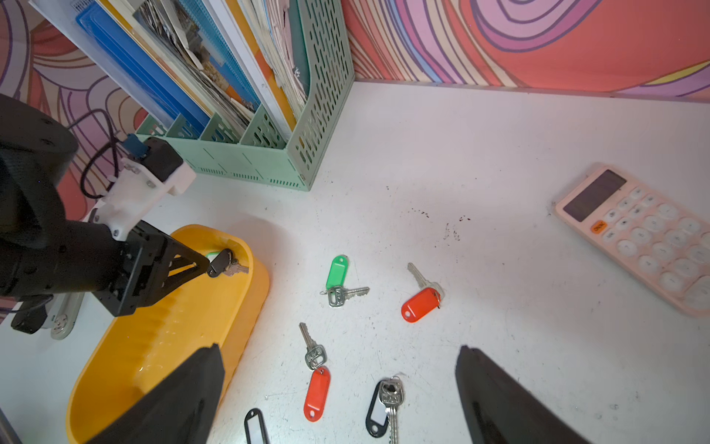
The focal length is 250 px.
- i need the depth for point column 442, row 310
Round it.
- around 0.29 metres
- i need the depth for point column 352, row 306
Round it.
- around 0.31 metres
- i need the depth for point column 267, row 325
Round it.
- around 0.33 metres
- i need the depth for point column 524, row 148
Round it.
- around 0.35 metres
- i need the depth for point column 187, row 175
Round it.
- around 0.27 metres
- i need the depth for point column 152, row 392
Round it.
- around 0.08 metres
